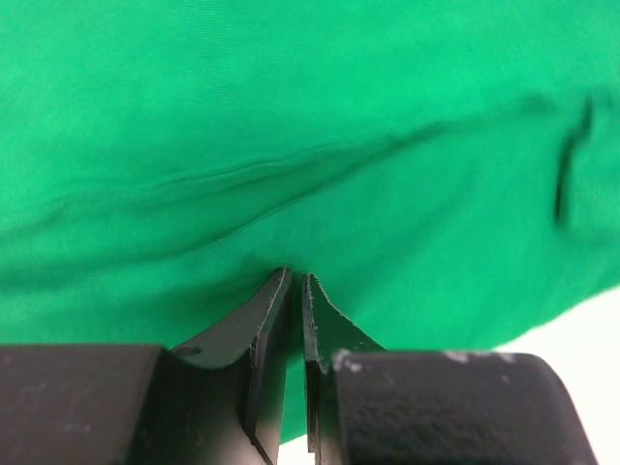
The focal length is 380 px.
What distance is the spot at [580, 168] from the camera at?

181 mm

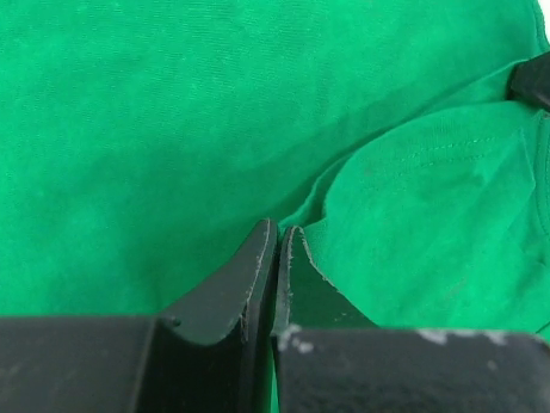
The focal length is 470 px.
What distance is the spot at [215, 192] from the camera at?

192 mm

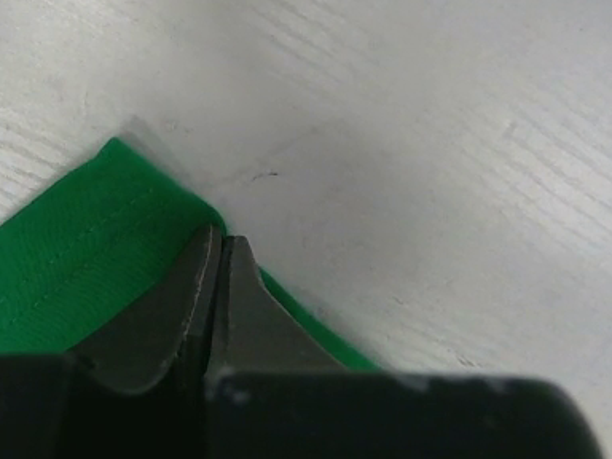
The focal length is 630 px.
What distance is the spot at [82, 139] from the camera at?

139 mm

